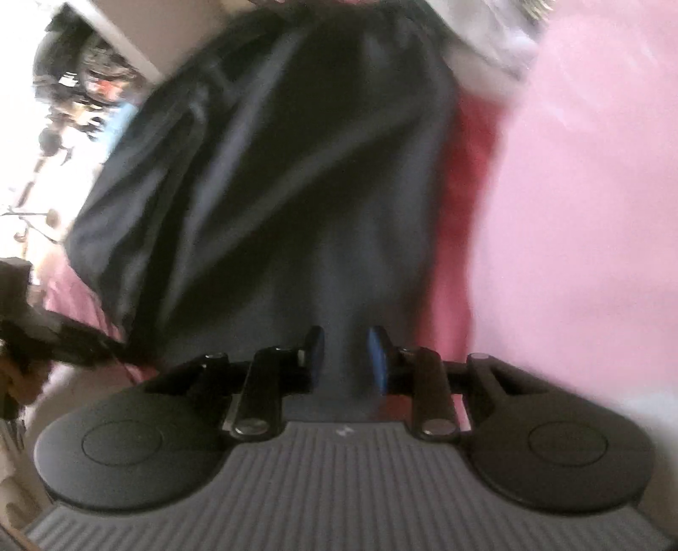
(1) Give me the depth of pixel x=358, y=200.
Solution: 26.1 centimetres
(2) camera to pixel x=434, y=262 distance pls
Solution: 23.9 centimetres
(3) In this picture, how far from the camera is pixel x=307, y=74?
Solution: 27.1 centimetres
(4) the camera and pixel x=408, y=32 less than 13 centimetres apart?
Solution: no
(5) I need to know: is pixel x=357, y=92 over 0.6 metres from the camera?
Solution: no
